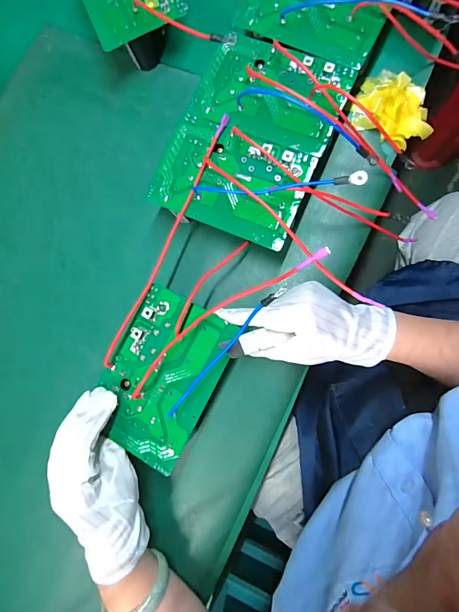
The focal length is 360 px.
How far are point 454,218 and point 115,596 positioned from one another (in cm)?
67.6

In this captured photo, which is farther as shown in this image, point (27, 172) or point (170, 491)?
point (27, 172)

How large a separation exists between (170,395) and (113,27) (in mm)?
433

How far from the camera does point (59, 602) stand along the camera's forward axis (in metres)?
0.443

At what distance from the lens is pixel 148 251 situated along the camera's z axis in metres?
0.436

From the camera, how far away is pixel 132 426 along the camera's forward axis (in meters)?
0.371

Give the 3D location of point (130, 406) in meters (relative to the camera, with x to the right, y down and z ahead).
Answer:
(-0.100, 0.101, 0.374)

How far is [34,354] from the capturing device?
18.04 inches

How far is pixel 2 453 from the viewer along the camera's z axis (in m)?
0.465

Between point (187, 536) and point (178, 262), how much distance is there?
0.299 meters

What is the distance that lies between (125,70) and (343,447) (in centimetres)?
57.1

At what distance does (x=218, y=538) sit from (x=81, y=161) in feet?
1.559

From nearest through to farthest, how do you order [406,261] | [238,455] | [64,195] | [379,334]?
[379,334], [238,455], [64,195], [406,261]

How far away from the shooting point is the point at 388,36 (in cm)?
39.6

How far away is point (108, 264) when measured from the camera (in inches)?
17.32

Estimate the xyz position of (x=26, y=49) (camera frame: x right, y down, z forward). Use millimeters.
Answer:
(-287, -362, 478)

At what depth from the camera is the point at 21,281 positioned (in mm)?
461

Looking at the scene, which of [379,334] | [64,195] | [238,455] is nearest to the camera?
[379,334]

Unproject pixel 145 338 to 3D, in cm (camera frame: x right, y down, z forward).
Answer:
(-8.7, 3.2, 37.3)

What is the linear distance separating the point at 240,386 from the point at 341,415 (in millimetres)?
159

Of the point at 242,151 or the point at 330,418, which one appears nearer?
the point at 242,151

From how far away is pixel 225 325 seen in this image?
36.3cm

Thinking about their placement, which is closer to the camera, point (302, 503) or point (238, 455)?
point (238, 455)
